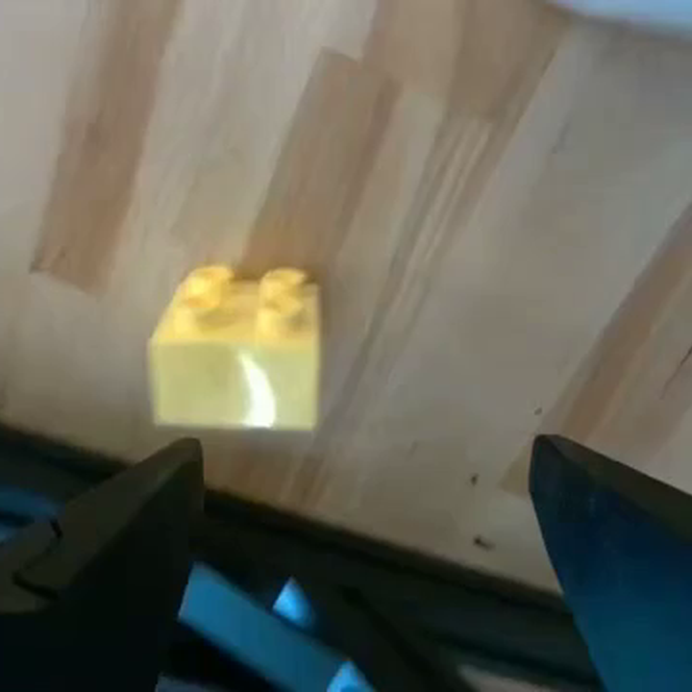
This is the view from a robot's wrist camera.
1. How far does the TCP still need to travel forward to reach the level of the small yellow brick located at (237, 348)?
1.6 cm
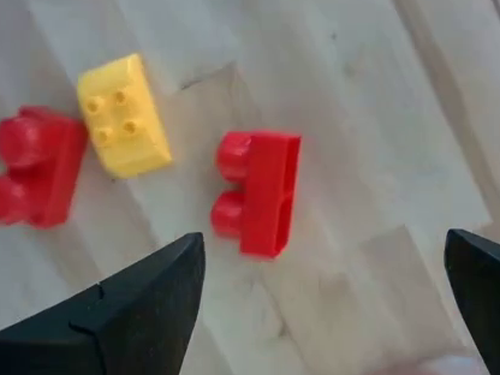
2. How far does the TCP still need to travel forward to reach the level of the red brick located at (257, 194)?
8.4 cm
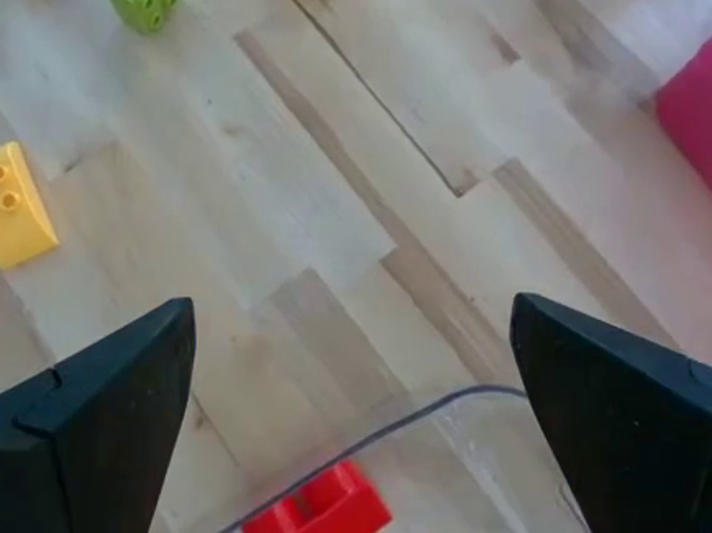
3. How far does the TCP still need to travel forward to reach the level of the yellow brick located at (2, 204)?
15.9 cm
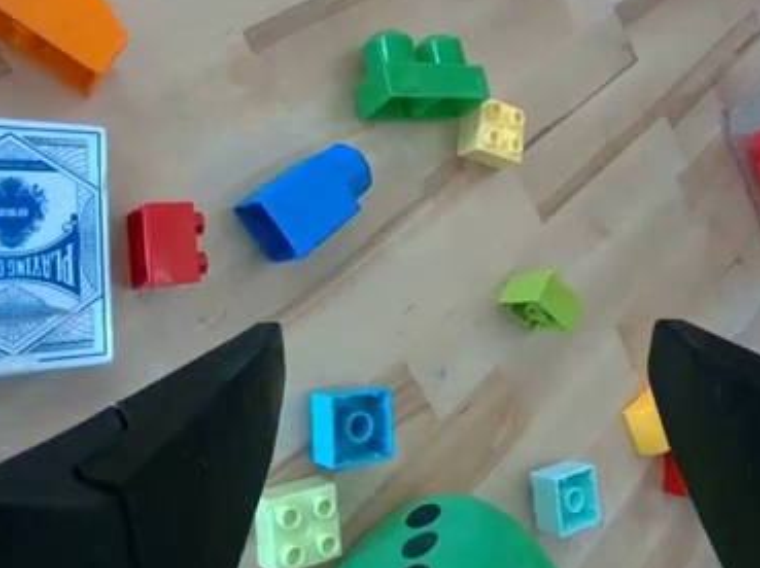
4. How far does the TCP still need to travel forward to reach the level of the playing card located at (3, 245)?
12.1 cm
